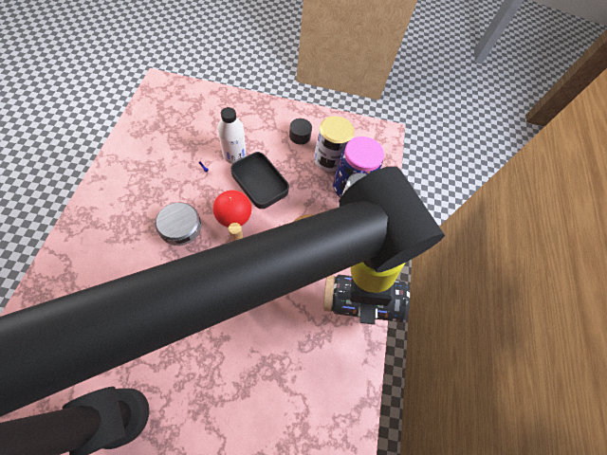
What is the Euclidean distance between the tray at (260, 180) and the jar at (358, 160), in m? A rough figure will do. ~0.23 m
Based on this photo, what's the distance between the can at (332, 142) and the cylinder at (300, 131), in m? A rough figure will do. ~0.13 m
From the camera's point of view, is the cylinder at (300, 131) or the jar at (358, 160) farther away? The cylinder
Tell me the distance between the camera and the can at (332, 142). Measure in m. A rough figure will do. ~0.68 m
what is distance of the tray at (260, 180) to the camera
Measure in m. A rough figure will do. ~0.75 m
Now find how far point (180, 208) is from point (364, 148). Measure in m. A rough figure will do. ~0.38 m
